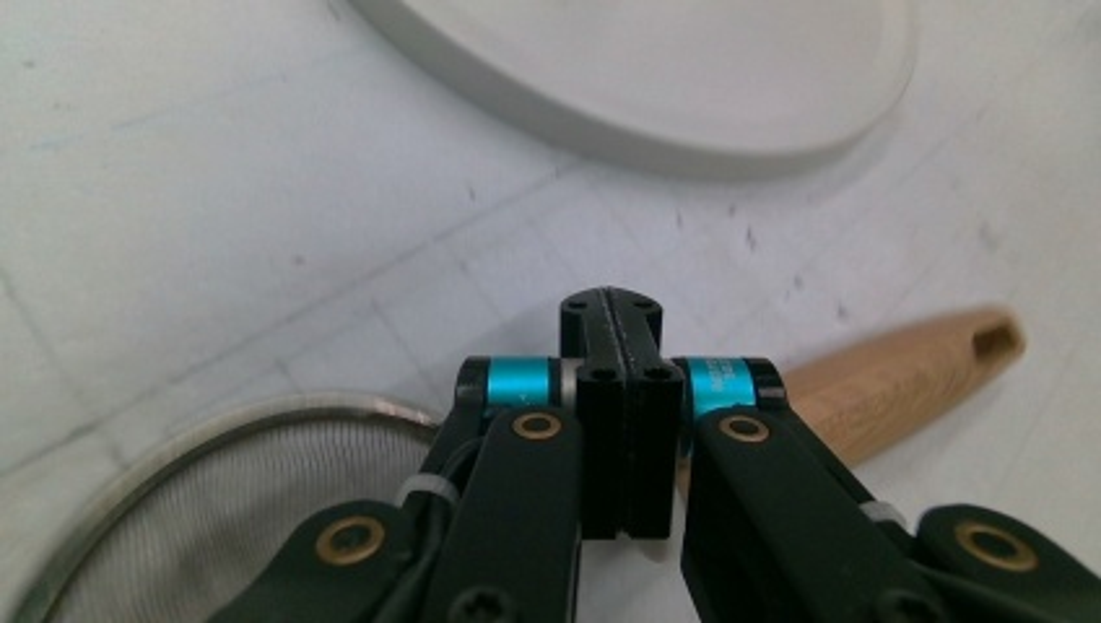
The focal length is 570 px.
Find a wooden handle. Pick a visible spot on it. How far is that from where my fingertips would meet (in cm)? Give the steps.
Where the fingertips would meet: at (598, 349), depth ≈ 11.4 cm
Wooden handle: at (876, 388), depth ≈ 11.4 cm
Forward = object depth − fingertip depth = 11.4 − 11.4 = 0.0 cm
Right of the fingertips ≈ 5.6 cm
Down from the fingertips ≈ 0.8 cm
Distance = √(forward² + right² + down²) = √(0.0² + 5.6² + 0.8²) = 5.7 cm
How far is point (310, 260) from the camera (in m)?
0.11
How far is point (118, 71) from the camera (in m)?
0.11
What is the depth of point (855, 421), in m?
0.11
